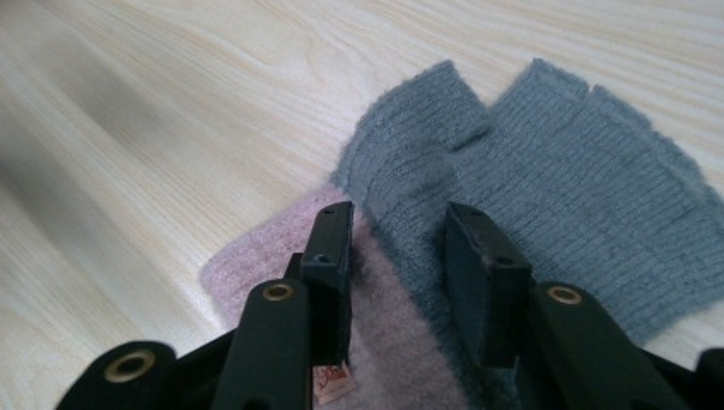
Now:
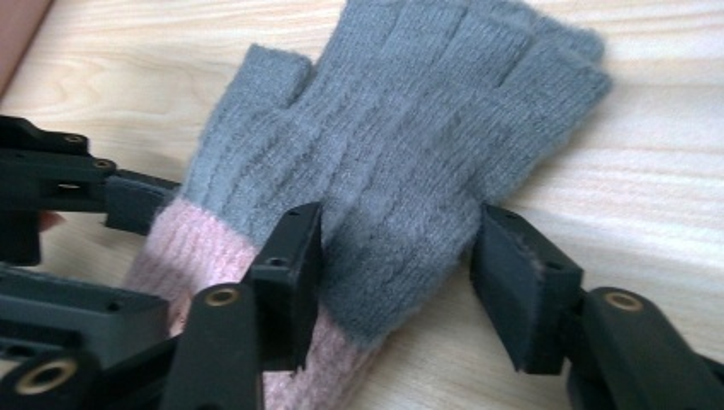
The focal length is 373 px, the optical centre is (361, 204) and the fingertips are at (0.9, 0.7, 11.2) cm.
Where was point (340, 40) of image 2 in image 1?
[500, 111]
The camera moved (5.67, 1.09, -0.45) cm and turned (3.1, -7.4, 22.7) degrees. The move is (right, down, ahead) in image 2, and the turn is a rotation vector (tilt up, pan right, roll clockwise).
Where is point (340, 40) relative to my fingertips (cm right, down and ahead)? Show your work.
Match in image 1: (500, 111)
Lens distortion: small
With the camera's turn undone = (500, 111) rotated by (-3.1, 7.4, -22.7) degrees = (508, 70)
Disparity in x = 508 - 340 = 168 px
Pixels from centre = 508 - 361 = 147 px
Depth = (focal length * move right - pixels from centre * move ahead) / disparity = (373 * 5.67 - 147 * (-0.45)) / 168 = (2114.91 - (-66.15)) / 168 = 2181.06 / 168 = 13.0 cm
Right of the camera = (x - centre x) * depth / focal length = (340 - 361) * 13.0 / 373 = -0.7 cm
Down from the camera = (y - centre y) * depth / focal length = (40 - 204) * 13.0 / 373 = -5.7 cm
From the fingertips = (right, down, depth) - fingertips = (-0.7, -5.7, 13.0) - (0.9, 0.7, 11.2) = (-1.6, -6.4, 1.8) cm
Would closing now pinch that exact spot? no
